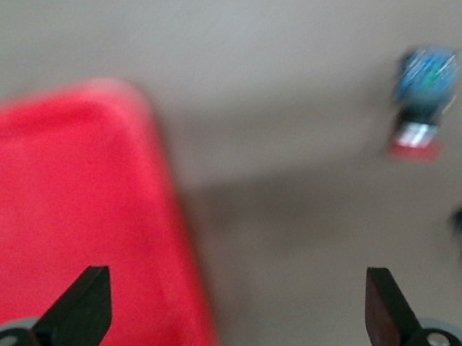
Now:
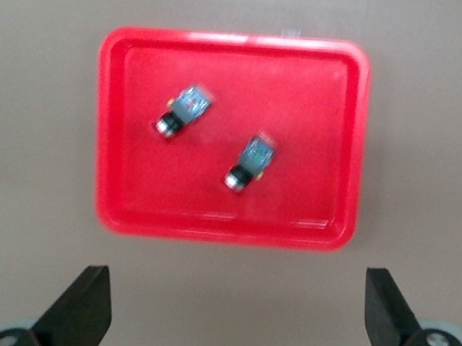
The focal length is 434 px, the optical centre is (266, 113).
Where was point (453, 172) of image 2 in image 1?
[344, 215]
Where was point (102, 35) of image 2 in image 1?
out of view
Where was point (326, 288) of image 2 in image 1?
out of view
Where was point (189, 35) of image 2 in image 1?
out of view
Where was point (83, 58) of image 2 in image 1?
out of view
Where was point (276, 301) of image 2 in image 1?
out of view
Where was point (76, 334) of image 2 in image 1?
on the gripper
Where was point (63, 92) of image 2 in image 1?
out of view
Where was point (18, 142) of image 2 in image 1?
out of view
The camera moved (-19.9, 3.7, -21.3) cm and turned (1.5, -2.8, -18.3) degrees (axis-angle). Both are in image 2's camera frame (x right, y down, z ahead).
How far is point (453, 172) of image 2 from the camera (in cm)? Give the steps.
Match in image 1: (344, 215)
Lens distortion: small
Corrected for the turn = (344, 215) rotated by (-1.5, 2.8, 18.3) degrees = (328, 251)
Parallax in x = 328 − 453 = -125 px
Pixels from centre = 328 − 266 = 62 px
Depth = (focal length × move right − pixels from centre × move ahead) / parallax = (434 × (-19.9) − 62 × (-21.3)) / (-125) = (-8636.6 − (-1320.6)) / (-125) = -7316 / (-125) = 58.5 cm
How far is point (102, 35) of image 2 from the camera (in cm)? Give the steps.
Match in image 1: out of view, so can't triangulate
Depth ≈ 56.7 cm
